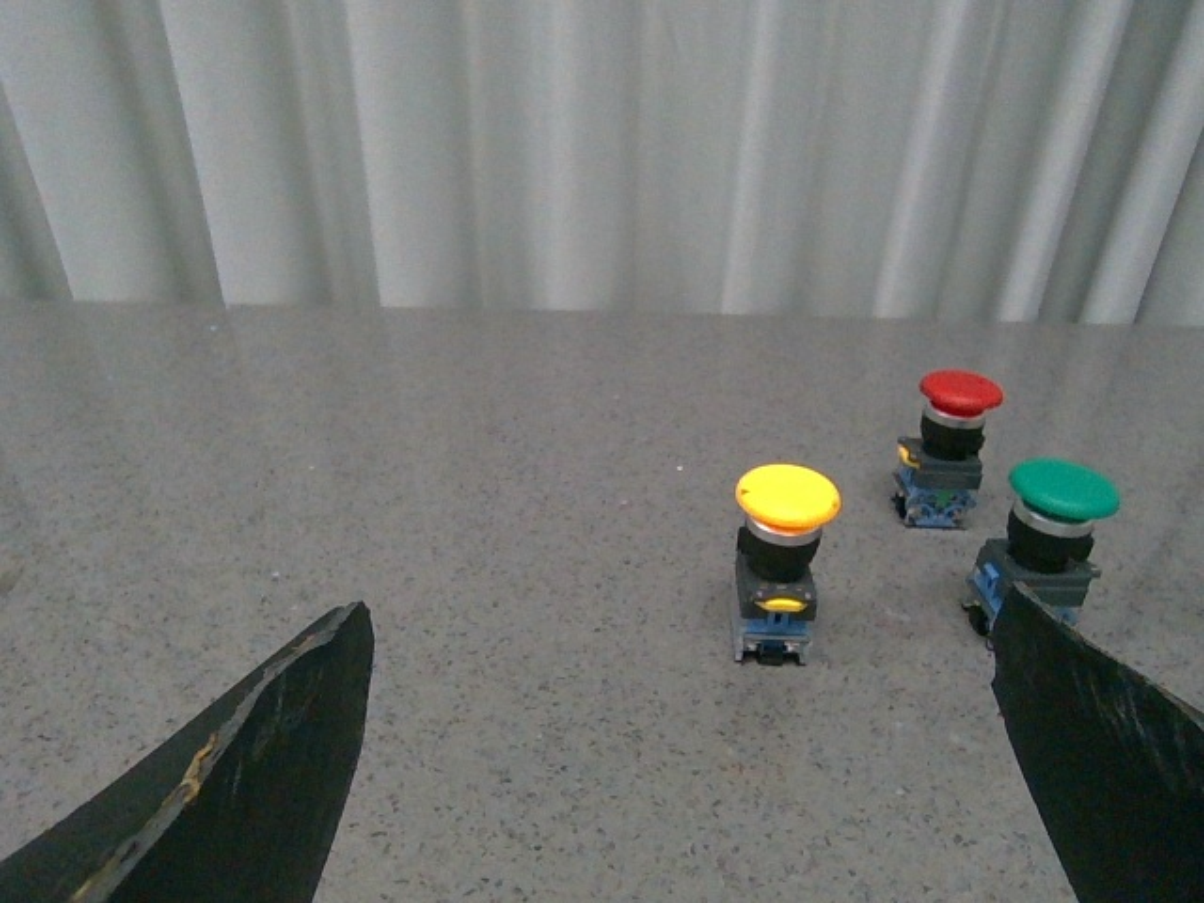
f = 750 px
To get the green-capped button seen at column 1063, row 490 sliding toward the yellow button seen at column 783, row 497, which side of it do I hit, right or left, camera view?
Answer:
Right.
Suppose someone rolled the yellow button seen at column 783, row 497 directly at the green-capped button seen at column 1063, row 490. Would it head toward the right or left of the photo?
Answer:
Right.
